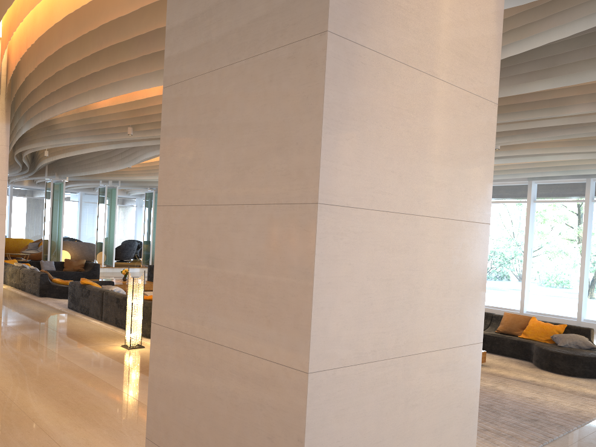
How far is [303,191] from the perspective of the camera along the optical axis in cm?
202

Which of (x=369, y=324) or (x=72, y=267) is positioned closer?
(x=369, y=324)

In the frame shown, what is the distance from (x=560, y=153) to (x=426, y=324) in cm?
888

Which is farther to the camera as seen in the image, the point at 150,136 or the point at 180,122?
the point at 150,136

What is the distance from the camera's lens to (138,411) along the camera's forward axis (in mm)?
5124

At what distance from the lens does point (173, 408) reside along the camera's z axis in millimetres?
2654

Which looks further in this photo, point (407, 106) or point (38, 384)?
point (38, 384)

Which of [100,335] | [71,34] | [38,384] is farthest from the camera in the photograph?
[100,335]

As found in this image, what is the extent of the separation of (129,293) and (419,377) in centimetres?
631

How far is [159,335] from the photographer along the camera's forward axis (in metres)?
2.80

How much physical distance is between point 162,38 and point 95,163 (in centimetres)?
1239

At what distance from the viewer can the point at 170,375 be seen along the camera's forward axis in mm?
2698

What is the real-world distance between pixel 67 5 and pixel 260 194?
15.4 feet

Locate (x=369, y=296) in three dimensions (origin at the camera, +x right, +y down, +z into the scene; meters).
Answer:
(0.29, 0.30, 2.16)

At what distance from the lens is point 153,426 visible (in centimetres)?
280

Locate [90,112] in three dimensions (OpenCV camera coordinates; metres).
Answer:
(-3.93, -2.11, 10.47)

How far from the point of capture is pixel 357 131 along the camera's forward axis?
2.09 metres

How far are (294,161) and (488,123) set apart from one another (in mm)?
1227

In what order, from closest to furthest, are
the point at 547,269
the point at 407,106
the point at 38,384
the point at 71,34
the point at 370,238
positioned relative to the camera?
the point at 370,238 < the point at 407,106 < the point at 38,384 < the point at 71,34 < the point at 547,269

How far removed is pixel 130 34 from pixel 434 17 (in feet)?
14.1

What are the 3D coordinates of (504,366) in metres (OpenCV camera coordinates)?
(3.06, 2.12, 7.74)

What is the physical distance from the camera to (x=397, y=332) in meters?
2.28

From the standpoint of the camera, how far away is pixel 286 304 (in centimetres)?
206
